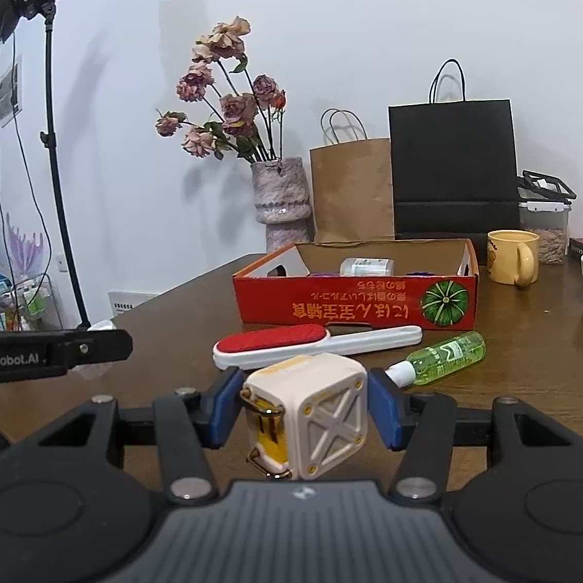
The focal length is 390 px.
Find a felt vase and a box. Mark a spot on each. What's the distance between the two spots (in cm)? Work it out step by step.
Felt vase: at (280, 183), depth ≈ 84.9 cm
Box: at (292, 286), depth ≈ 50.7 cm
Gap across the image ≈ 23.4 cm
Depth gap = 84.9 - 50.7 = 34.2 cm
Total distance = √(gap across the image² + depth gap²) = √(23.4² + 34.2²) = 41.4 cm
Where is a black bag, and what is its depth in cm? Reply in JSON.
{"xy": [452, 151], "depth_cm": 67.5}
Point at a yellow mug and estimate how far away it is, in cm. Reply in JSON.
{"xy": [512, 249], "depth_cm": 55.9}
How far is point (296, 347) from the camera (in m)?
0.409
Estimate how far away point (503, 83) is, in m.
0.670
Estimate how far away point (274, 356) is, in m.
0.404
